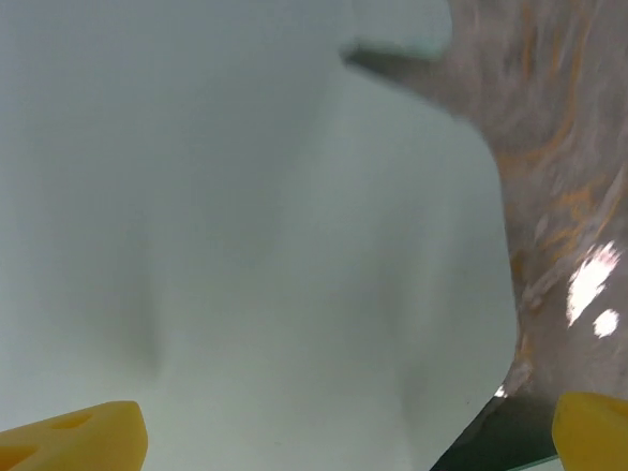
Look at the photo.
Query: Is the card at (602, 204) within a radius of 0.05 m around the gripper fingertips?
Result: No.
